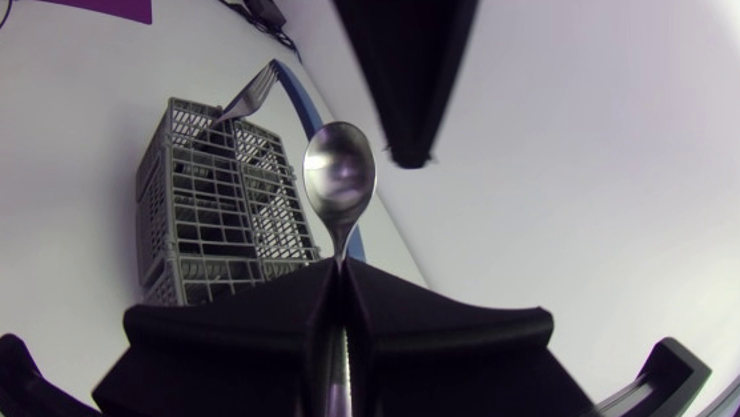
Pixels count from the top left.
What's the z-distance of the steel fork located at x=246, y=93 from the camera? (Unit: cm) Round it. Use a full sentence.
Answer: From the lens, the steel fork located at x=246, y=93 is about 25 centimetres away.
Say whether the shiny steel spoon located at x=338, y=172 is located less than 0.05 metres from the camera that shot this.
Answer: no
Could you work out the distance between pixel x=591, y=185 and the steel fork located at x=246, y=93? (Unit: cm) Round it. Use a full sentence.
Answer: Between pixel x=591, y=185 and the steel fork located at x=246, y=93, the distance is 70 centimetres.
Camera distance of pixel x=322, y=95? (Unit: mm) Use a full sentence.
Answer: From where the picture was taken, pixel x=322, y=95 is about 882 millimetres away.
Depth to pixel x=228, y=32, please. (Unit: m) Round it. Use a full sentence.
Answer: Pixel x=228, y=32 appears at a camera distance of 0.63 metres.
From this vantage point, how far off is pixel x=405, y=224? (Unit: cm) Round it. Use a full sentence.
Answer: Pixel x=405, y=224 lies at roughly 78 centimetres from the camera.
